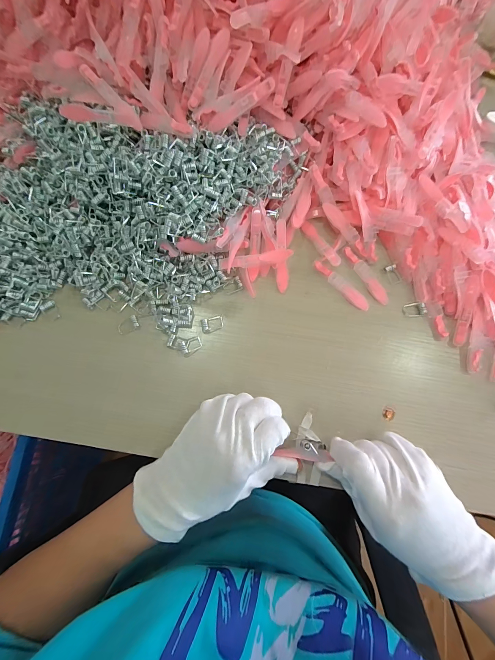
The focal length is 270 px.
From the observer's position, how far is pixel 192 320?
0.302 m

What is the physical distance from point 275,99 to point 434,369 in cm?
33.5

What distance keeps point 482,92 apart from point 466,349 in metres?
0.367

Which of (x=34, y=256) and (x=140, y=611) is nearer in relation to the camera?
(x=140, y=611)

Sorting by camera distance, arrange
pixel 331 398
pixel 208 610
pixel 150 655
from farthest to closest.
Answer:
pixel 331 398, pixel 208 610, pixel 150 655

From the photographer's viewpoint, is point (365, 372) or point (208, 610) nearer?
point (208, 610)

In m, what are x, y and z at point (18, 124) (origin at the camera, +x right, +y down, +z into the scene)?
(-0.263, -0.236, 0.315)

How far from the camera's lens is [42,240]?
0.309m

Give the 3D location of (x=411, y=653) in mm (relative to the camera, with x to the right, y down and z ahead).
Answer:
(103, 204, 173)

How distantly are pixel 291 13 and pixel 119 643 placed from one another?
541mm

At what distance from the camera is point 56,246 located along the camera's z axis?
30.6 cm

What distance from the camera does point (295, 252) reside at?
0.323 m

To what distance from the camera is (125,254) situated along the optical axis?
0.304 meters

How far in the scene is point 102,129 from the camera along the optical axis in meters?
0.294

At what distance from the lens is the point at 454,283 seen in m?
0.288

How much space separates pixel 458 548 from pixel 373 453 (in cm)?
8.0

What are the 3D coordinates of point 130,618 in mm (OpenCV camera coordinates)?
(-79, 194, 184)

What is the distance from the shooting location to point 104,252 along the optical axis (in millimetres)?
309

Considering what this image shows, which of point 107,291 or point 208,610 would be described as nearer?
point 208,610

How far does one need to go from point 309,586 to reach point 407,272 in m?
0.301

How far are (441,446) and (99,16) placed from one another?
55.9 cm

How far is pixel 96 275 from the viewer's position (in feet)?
1.006

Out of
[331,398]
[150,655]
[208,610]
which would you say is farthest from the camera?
[331,398]
